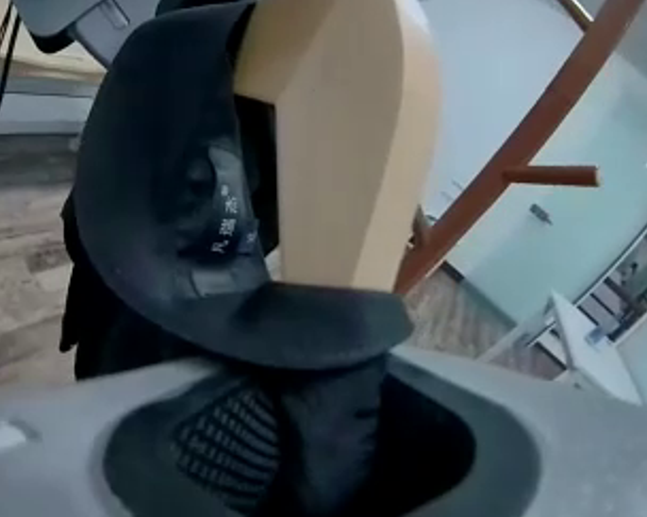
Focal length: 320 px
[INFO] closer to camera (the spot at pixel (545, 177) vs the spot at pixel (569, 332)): spot at pixel (545, 177)
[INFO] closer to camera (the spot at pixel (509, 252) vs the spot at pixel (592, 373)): spot at pixel (592, 373)
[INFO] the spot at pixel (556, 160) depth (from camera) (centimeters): 233
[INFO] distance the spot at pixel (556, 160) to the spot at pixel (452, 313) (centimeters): 160
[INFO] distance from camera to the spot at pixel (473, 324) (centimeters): 271
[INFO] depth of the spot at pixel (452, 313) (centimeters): 265
